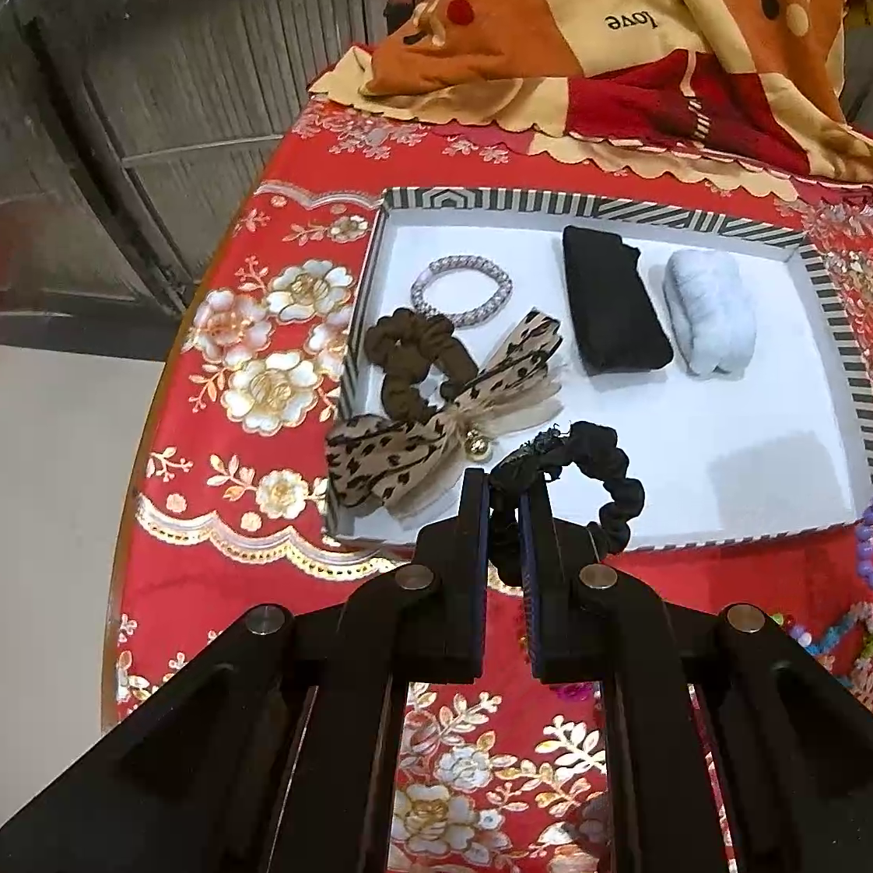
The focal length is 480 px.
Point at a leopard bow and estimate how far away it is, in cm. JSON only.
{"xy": [404, 465], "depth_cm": 22.9}
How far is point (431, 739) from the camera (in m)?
0.19
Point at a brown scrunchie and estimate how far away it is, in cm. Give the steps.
Position in the image: (408, 342)
Endpoints: (383, 382), (456, 340)
Size in pixels = sqrt((456 - 383)^2 + (382 - 340)^2) = 84 px
True size: about 4.6 cm
Distance = focal length * true size / size in pixels = 480 * 4.6 / 84 = 26.3 cm
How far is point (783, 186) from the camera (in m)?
0.41
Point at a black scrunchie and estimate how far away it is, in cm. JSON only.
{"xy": [590, 447], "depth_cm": 13.2}
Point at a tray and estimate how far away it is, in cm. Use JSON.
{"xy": [767, 451], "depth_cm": 26.9}
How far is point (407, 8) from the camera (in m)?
0.54
